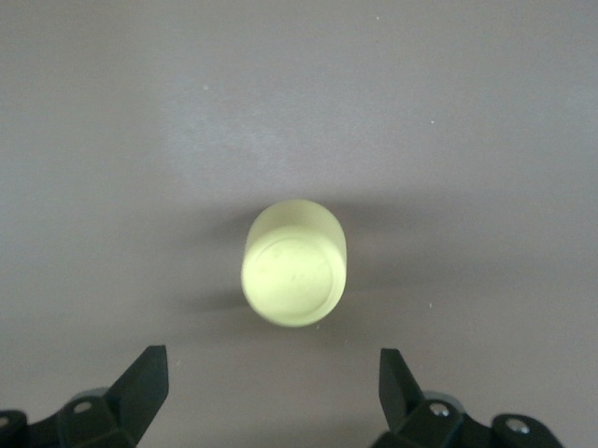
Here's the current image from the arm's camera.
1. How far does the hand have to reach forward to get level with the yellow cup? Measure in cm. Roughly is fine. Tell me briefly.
Roughly 3 centimetres ahead of the tips.
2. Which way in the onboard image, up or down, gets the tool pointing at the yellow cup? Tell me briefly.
Needs to go up.
